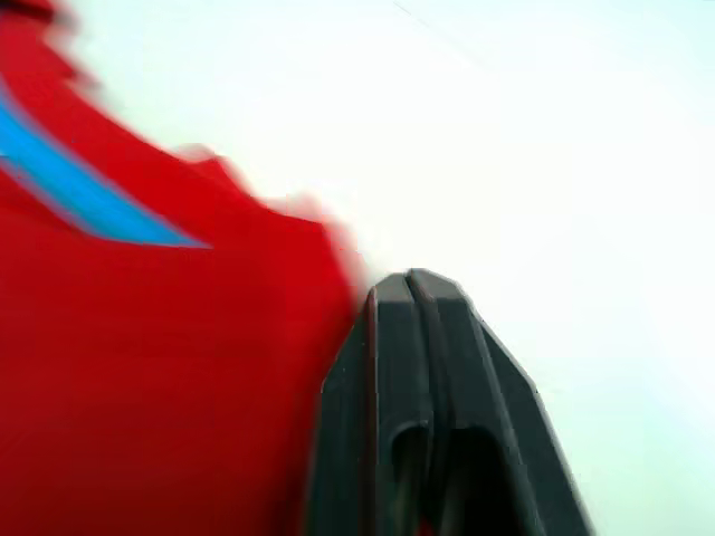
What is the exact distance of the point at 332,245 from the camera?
105 mm

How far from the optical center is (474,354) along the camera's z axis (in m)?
0.063

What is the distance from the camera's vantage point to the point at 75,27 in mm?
150

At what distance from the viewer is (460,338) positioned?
0.065 m

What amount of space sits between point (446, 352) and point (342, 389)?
0.052 ft

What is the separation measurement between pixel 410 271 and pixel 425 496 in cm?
4.3

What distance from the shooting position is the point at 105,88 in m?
0.127

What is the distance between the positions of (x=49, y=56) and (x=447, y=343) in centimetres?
14.8

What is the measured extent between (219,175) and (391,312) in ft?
0.212

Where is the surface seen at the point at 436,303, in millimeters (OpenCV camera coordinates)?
(13, 6, 71)

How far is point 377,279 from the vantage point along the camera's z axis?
0.329ft

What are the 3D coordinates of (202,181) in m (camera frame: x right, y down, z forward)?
(-0.039, -0.021, 0.111)

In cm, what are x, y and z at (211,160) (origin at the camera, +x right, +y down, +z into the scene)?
(-3.8, -2.7, 11.3)

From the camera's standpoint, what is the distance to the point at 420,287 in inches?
3.10

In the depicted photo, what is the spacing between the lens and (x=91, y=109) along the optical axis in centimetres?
12.2

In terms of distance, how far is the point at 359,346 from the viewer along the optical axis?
7.1 centimetres
